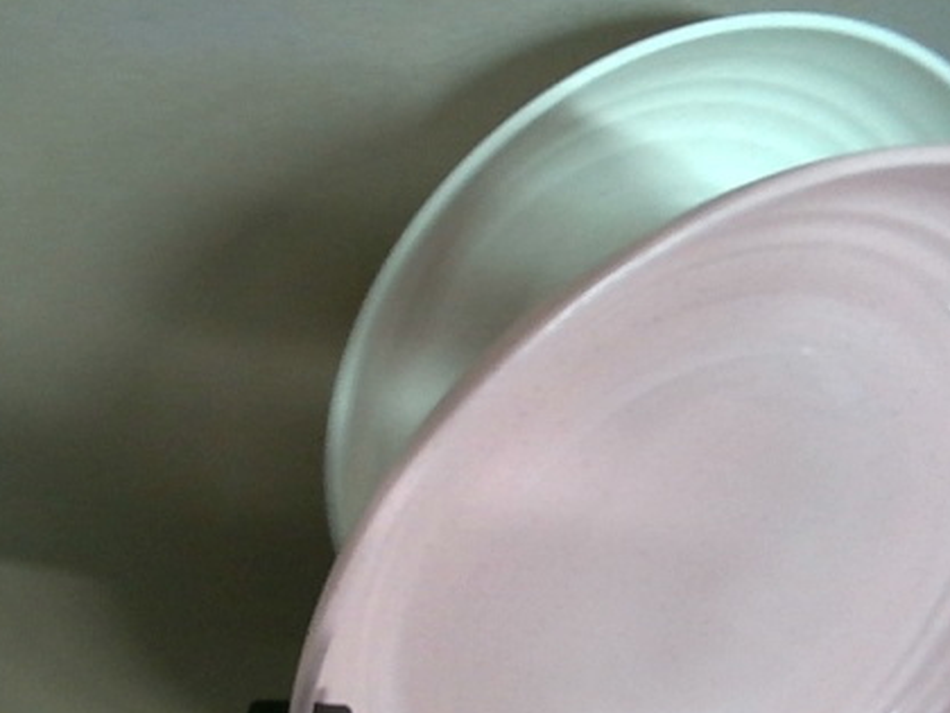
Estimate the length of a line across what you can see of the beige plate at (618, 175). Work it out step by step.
Actual size ≈ 14.6 cm
Edges: (335, 380), (913, 41)
Apparent size = √((913 - 335)² + (380 - 41)²) = 670 px
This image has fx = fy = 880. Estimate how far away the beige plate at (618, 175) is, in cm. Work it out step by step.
Depth = focal length · actual size / apparent size = 880 · 14.6 / 670 = 19.2 cm
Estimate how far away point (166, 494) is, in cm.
22.4
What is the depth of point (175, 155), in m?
0.191
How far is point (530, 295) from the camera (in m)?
0.207
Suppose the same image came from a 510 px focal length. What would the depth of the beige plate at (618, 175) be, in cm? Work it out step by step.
Depth = focal length · actual size / apparent size = 510 · 14.6 / 670 = 11.1 cm
